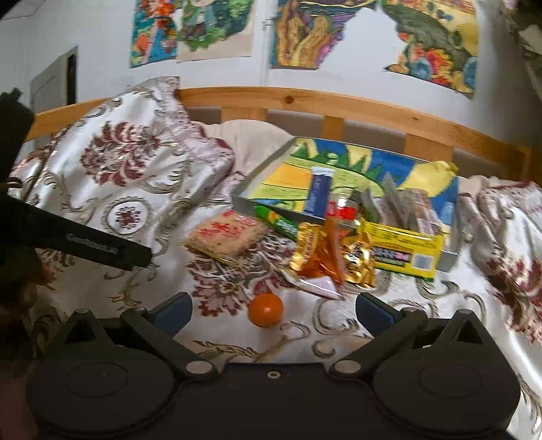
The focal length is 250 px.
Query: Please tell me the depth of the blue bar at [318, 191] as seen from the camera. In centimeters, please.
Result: I'd say 42.0 cm.
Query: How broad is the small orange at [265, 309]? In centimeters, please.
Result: roughly 3.4 cm
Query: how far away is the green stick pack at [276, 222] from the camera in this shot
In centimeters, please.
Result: The depth is 34.5 cm.
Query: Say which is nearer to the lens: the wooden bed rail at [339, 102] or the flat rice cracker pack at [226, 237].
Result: The flat rice cracker pack is nearer the lens.
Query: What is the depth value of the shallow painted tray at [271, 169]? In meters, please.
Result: Close to 0.494 m.
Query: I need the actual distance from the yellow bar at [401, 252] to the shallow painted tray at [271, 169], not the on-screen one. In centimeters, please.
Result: Looks like 31.0 cm.
